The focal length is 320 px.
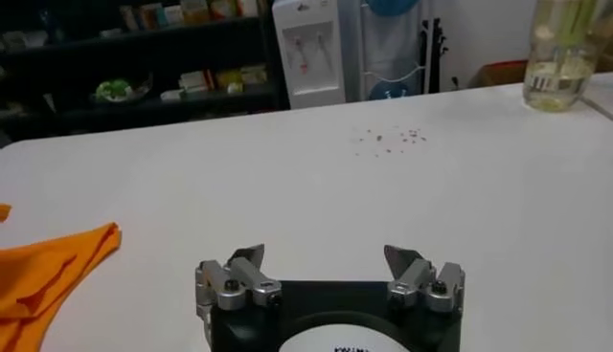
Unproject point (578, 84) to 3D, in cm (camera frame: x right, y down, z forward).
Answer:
(41.7, -14.9, 48.2)

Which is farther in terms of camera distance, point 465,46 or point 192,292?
point 465,46

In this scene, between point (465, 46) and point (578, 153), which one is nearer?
point (578, 153)

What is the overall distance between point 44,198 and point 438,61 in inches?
73.83

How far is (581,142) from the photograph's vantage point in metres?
0.438

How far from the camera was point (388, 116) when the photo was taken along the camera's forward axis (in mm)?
584

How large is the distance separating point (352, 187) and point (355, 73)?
5.378ft

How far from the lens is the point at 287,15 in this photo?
1.431 meters

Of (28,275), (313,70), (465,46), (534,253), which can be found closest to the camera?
(534,253)

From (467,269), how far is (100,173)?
611mm

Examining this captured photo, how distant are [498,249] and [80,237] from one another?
1.707ft

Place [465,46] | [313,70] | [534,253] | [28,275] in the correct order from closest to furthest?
[534,253] < [28,275] < [313,70] < [465,46]

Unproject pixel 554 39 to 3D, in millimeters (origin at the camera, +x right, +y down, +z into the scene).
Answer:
(360, -208, 458)

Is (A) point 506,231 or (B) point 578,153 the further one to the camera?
(B) point 578,153

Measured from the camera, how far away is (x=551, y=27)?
1.482ft

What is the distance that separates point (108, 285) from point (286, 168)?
0.277m

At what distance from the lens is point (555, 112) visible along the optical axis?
507mm

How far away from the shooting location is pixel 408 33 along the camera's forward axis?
179.7 centimetres

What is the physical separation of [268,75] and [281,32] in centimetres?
38.0

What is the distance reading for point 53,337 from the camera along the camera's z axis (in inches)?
12.50

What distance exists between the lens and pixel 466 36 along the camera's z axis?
5.840ft

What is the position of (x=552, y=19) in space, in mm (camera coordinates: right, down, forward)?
(347, -230, 445)

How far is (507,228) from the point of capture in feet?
1.127
